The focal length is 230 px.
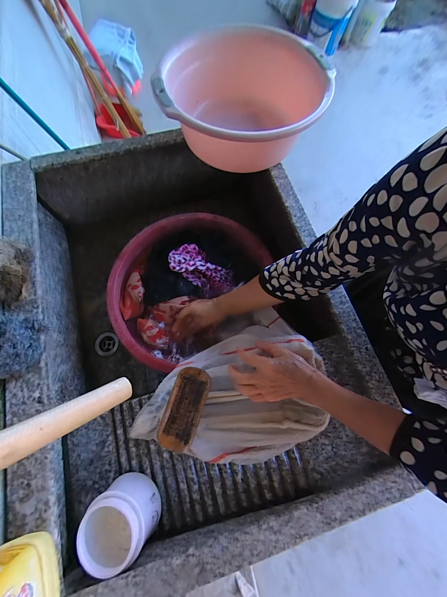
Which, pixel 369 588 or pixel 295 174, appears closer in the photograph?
pixel 369 588

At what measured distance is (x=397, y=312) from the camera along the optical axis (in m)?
0.274

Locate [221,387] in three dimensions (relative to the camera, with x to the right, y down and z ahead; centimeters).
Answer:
(-0.4, 16.3, 42.1)

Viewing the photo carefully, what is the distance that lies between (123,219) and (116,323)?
337 mm

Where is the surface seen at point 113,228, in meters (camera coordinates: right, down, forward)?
(-0.312, -0.197, 0.646)

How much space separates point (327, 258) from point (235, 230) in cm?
30.5

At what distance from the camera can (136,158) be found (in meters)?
0.540

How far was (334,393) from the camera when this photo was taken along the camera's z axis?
0.332 meters

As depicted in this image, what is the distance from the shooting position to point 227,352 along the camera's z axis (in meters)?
0.473

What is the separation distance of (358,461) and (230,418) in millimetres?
214

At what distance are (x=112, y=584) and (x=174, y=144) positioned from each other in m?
0.762

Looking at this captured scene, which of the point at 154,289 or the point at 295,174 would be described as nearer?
the point at 154,289

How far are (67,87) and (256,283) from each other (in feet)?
4.422

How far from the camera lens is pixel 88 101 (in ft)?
4.073

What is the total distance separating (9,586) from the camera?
0.743 ft

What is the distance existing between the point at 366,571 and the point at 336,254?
1.371 m

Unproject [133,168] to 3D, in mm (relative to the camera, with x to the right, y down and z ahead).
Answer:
(-222, -322, 564)

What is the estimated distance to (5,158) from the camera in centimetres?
50.3

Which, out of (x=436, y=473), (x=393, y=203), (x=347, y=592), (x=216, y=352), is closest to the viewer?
(x=393, y=203)

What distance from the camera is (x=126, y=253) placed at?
20.92 inches

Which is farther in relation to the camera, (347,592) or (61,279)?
(347,592)

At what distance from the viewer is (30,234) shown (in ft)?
1.449

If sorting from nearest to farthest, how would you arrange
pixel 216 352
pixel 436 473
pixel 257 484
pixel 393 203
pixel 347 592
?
pixel 393 203, pixel 436 473, pixel 257 484, pixel 216 352, pixel 347 592
